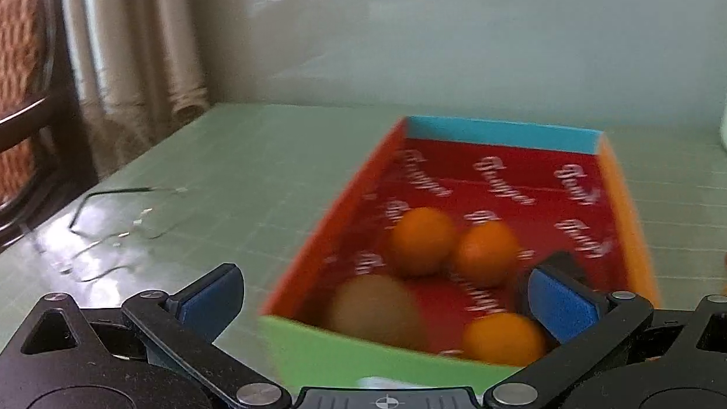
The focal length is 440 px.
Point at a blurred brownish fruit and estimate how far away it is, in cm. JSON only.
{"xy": [379, 312], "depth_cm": 18.9}
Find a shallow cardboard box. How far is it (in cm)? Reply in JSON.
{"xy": [630, 221], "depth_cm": 22.0}
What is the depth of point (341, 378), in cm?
17.1
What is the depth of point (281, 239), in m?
0.317
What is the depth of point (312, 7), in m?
0.572
